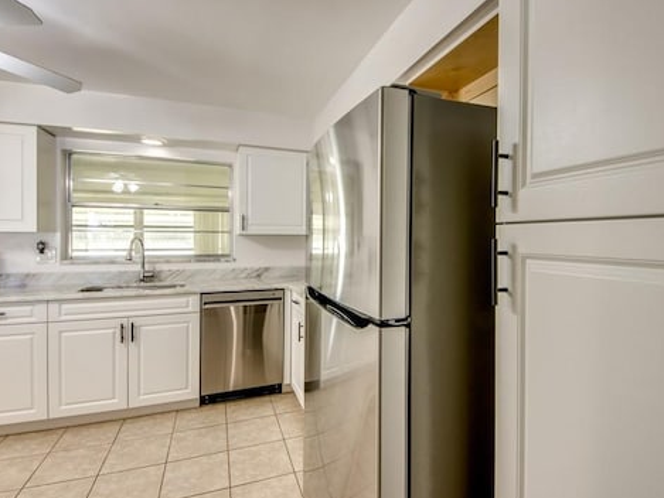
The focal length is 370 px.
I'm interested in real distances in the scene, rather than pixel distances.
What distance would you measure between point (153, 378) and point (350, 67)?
8.42 feet

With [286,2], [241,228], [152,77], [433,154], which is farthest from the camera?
[241,228]

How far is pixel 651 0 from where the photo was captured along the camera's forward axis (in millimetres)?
564

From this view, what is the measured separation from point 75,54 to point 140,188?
126 cm

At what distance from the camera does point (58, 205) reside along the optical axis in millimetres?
3083

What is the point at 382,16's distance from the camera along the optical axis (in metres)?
1.72

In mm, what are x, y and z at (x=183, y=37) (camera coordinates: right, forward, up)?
(-797, 2025, 1146)

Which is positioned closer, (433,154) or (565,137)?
(565,137)

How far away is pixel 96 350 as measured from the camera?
2669mm

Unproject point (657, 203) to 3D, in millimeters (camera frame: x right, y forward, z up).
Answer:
(507, 548, 72)

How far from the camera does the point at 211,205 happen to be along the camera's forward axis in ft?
11.5

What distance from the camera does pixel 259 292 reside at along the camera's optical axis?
3035mm

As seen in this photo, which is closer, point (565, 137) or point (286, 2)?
point (565, 137)

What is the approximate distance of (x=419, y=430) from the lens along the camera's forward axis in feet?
3.32

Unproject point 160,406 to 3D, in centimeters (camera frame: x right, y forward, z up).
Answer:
(-127, 286, -118)

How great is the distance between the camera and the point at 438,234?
1.01m

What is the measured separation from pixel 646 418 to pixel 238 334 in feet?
8.99

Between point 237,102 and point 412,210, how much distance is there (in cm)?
250

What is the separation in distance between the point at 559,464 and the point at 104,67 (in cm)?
299

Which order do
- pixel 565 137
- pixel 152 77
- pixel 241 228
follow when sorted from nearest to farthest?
pixel 565 137
pixel 152 77
pixel 241 228

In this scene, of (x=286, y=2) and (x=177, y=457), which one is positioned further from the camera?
(x=177, y=457)

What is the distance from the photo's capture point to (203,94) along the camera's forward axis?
2851 mm

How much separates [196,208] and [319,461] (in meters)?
2.66
